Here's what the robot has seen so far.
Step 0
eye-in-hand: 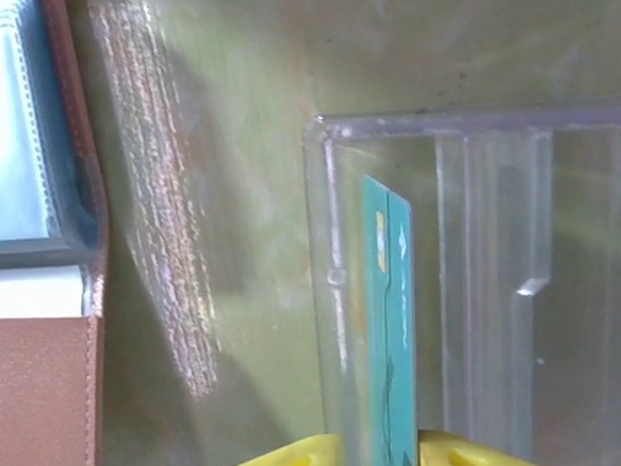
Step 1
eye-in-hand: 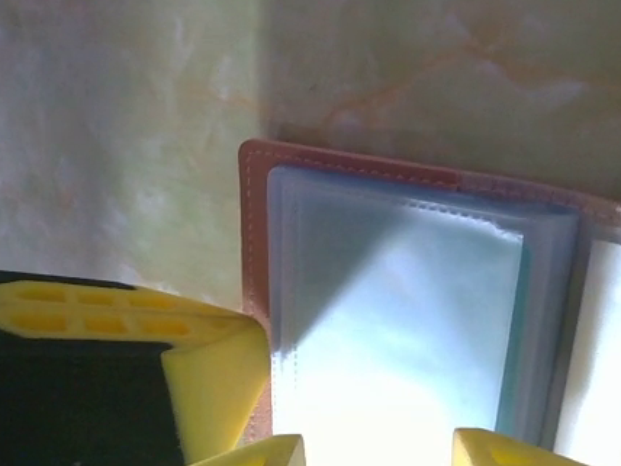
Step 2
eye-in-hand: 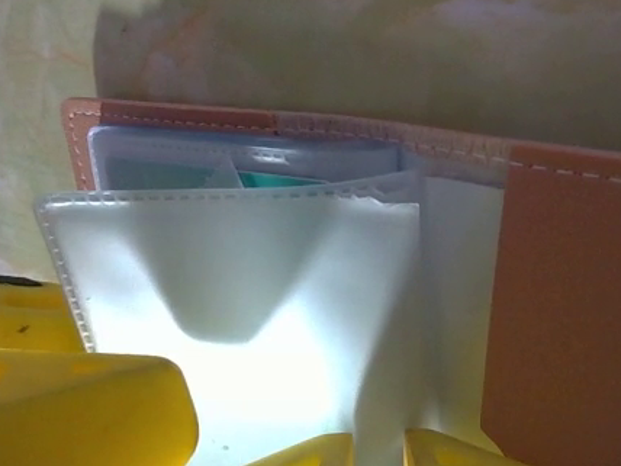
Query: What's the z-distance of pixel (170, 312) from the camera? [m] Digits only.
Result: 0.11
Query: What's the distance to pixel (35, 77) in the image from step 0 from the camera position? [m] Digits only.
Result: 0.14
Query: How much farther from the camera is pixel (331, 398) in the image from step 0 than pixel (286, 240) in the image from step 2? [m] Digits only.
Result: 0.06
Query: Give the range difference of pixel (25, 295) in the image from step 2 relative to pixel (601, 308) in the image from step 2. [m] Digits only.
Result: 0.04
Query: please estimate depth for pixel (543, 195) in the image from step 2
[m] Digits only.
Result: 0.07
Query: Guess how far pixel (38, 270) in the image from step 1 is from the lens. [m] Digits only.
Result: 0.24
